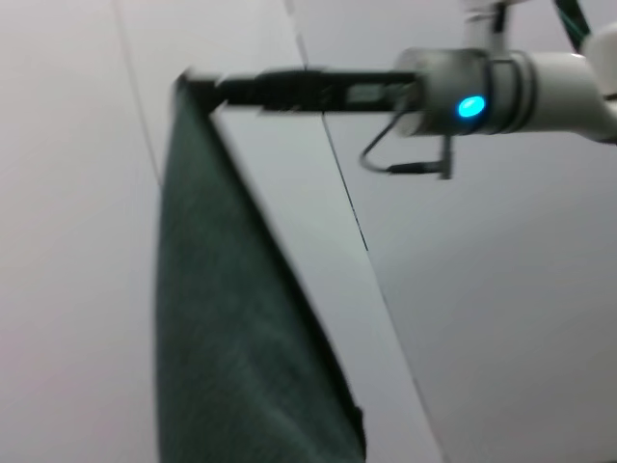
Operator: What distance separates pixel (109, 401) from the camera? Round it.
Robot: roughly 21 in
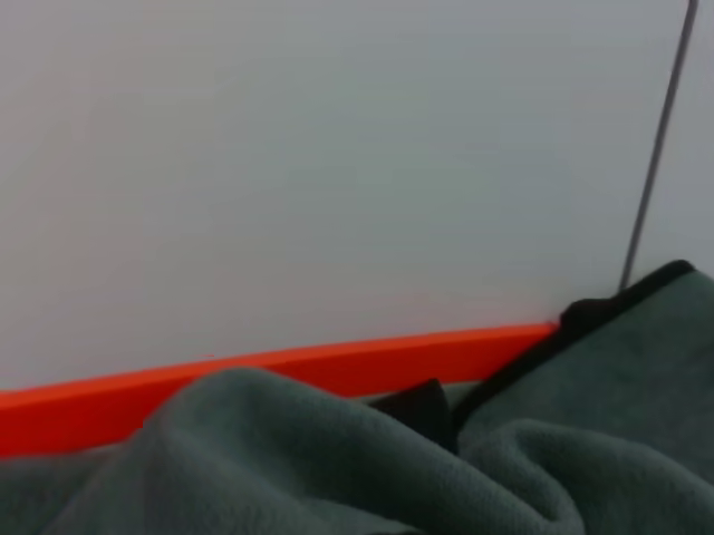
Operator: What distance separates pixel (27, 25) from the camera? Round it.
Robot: roughly 10 in
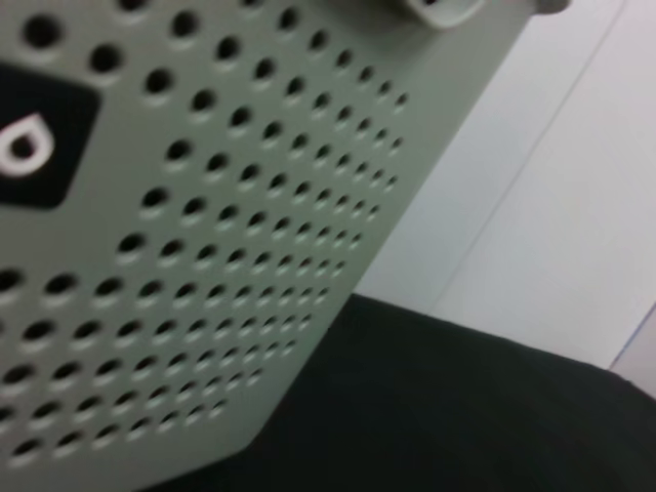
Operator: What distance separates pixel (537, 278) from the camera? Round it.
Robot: roughly 27 in
